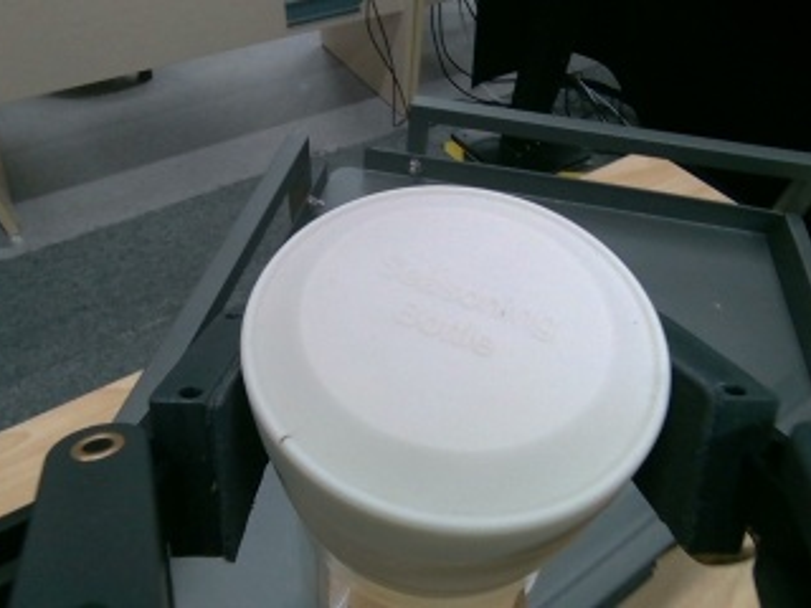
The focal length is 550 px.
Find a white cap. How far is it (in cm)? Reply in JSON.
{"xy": [454, 368], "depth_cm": 6.5}
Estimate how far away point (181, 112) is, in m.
2.01
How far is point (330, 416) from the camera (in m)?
0.06
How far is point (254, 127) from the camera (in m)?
1.95
